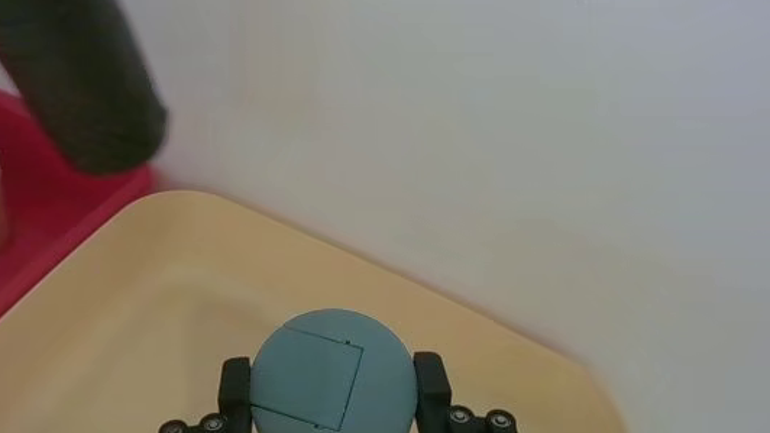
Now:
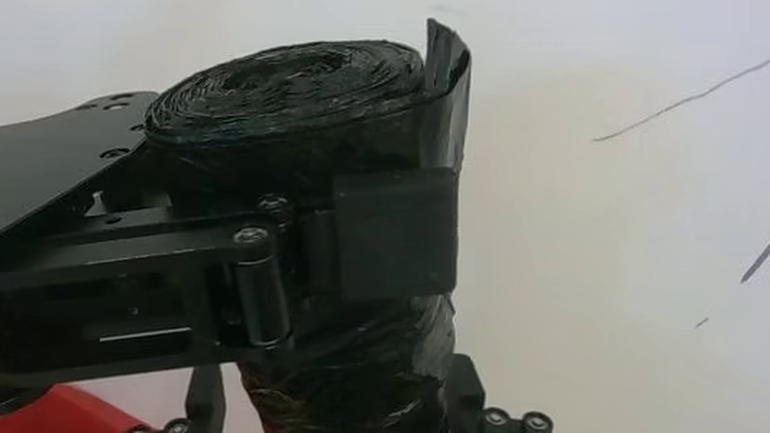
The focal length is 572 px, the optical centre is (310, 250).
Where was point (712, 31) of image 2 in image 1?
out of view
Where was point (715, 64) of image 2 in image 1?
out of view
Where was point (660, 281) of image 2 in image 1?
out of view
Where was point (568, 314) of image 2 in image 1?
out of view
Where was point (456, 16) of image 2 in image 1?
out of view
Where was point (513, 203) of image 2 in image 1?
out of view
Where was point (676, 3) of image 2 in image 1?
out of view
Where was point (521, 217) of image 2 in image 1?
out of view
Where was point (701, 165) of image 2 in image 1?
out of view
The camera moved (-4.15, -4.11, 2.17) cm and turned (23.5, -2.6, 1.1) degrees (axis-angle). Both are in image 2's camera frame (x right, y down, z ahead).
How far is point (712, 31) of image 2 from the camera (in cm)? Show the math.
Match in image 1: out of view, so can't triangulate
Depth by eye: about 22.2 cm
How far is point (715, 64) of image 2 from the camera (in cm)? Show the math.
Match in image 1: out of view, so can't triangulate
Depth by eye: about 22.5 cm
